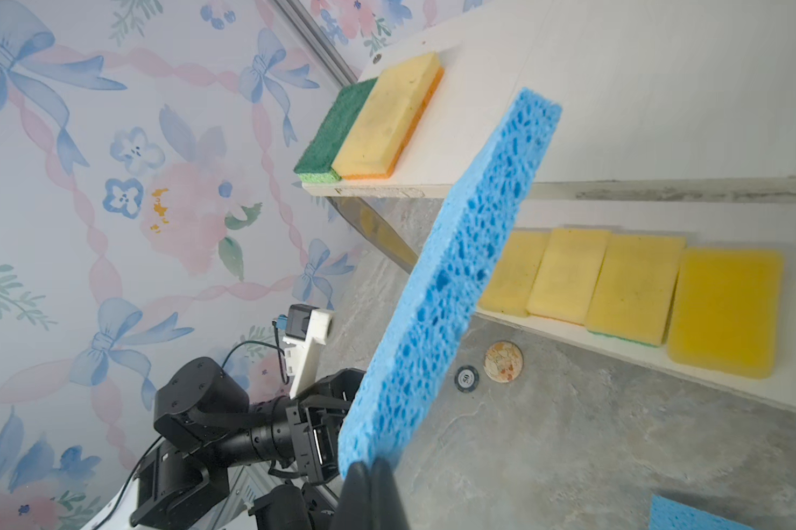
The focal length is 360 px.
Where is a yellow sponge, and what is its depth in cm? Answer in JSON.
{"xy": [728, 287], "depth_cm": 33.9}
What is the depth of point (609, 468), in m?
0.407
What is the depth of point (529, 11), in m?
0.293
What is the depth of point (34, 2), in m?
0.494
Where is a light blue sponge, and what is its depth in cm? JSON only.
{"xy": [466, 241], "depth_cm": 10.1}
